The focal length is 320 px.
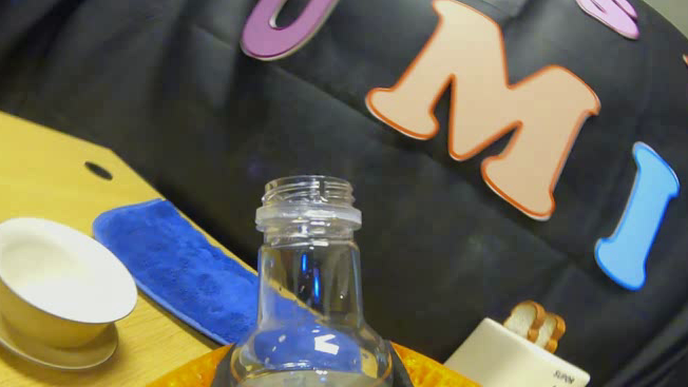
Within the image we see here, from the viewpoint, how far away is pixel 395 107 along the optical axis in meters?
0.474

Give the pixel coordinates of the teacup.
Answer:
[58, 284]

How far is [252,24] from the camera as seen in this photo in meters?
0.499

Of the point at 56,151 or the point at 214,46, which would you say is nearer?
the point at 56,151

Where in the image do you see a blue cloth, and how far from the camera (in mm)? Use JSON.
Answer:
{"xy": [173, 260], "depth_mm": 323}

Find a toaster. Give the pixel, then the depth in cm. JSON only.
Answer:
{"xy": [520, 362], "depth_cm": 27.0}

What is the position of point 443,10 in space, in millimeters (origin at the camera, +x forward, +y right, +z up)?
(467, 195, 392)

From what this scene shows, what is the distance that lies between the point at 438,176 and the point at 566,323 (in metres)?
0.390

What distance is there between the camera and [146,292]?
24.3 cm

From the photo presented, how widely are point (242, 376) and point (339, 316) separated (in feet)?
0.149

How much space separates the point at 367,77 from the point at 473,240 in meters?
0.330

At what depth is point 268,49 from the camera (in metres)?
0.492

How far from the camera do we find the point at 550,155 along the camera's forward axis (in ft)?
1.448

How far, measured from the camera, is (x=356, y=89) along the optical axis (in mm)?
482

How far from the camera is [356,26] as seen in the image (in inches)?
19.10

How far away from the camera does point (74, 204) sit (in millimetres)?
288

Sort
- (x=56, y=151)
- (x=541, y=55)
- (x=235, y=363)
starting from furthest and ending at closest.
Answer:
(x=541, y=55) → (x=56, y=151) → (x=235, y=363)

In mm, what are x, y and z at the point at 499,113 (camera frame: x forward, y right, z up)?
(455, 254, 151)

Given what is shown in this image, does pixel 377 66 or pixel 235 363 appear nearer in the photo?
pixel 235 363

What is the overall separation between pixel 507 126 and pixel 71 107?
2.786 feet
